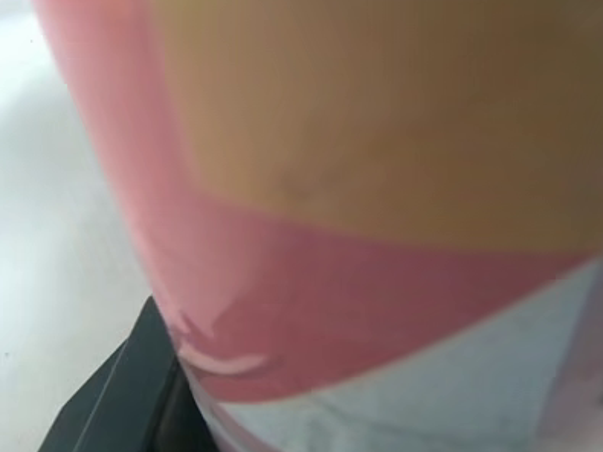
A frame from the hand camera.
What's the camera's distance to the tube near <438, 194> in inches?

1.6 inches

How much farther into the scene does the spot at <139, 399> lie than the spot at <492, 12> in inches?

1.1 inches

i need the depth for the spot at <457, 110>
Answer in inches.

1.5 inches

What's the z-distance of the spot at <0, 29> from the camera in inches?

9.1 inches

Depth to the spot at <229, 425>, please. Answer in inches.

2.4 inches

Estimate how far the tube near <438, 194> lies from the spot at <0, 29> in the physical scene. Answer in inches.

9.2 inches

